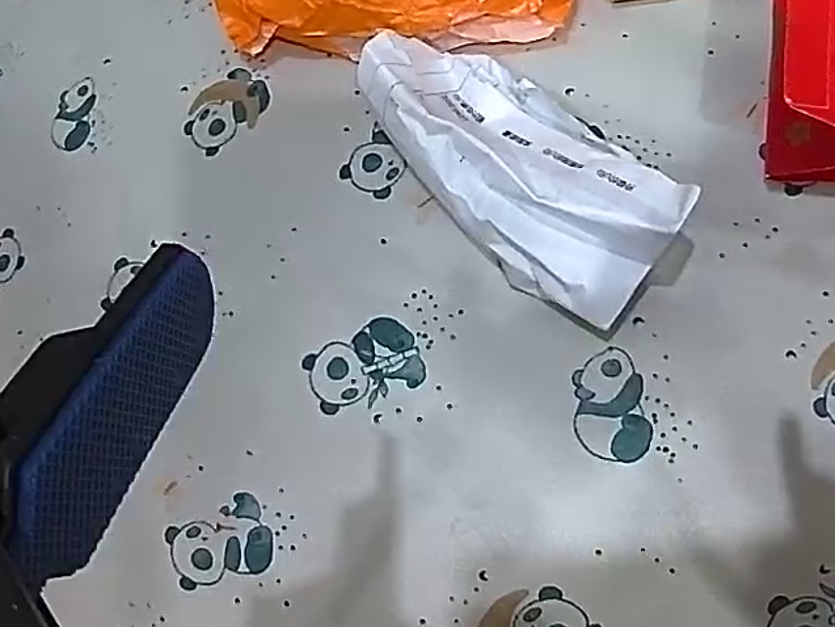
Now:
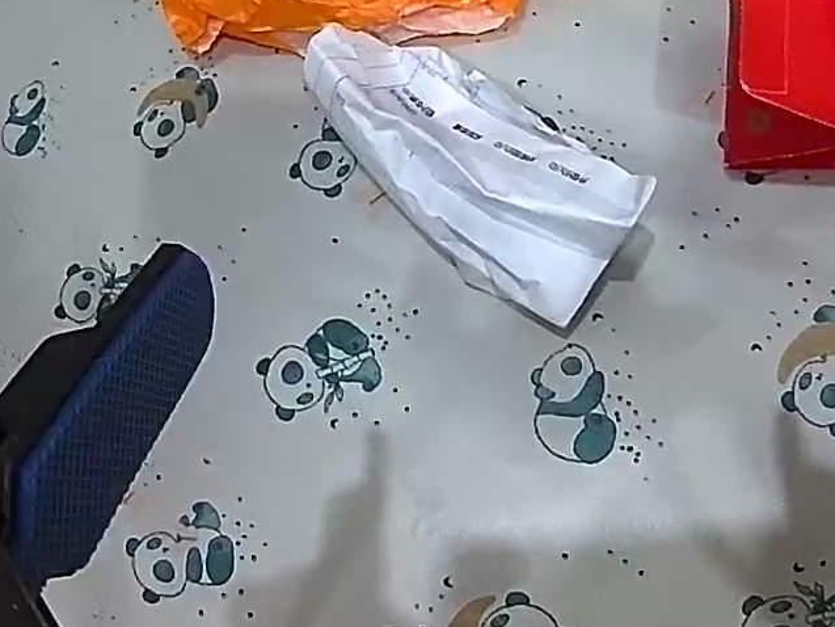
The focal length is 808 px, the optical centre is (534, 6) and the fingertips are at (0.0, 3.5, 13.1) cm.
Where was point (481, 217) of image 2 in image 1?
[529, 221]
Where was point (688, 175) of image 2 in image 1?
[730, 185]
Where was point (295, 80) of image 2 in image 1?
[347, 84]
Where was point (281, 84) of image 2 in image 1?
[333, 87]
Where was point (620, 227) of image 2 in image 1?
[664, 234]
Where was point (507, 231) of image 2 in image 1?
[554, 236]
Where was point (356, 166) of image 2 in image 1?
[406, 169]
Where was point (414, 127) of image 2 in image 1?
[465, 133]
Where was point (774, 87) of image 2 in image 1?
[815, 101]
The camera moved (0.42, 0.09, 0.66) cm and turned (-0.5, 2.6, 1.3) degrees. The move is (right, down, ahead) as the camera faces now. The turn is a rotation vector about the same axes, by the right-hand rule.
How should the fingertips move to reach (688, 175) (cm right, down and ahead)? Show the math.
Same point in image 1: (730, 185)
Lens distortion: small
With the camera's turn undone = (730, 185) rotated by (0.5, -2.6, -1.3) degrees = (695, 172)
Shift in x = 695 - 688 = 7 px, too small to triangulate
Estimated depth ≈ 23.8 cm
Right of the camera ≈ 4.7 cm
Down from the camera ≈ 5.1 cm
Offset = (right, down, depth) - fingertips = (4.7, 5.1, 23.8) - (0.0, 3.5, 13.1) = (4.7, 1.6, 10.7) cm
Between the fingers? no
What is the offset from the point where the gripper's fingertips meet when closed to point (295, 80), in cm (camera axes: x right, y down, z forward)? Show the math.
Same point in image 1: (347, 84)
Lens distortion: too large to triangulate
Estimated depth ≈ 27.1 cm
Right of the camera ≈ -8.3 cm
Down from the camera ≈ 2.6 cm
Offset = (right, down, depth) - fingertips = (-8.3, 2.6, 27.1) - (0.0, 3.5, 13.1) = (-8.3, -0.9, 14.0) cm
Between the fingers? no
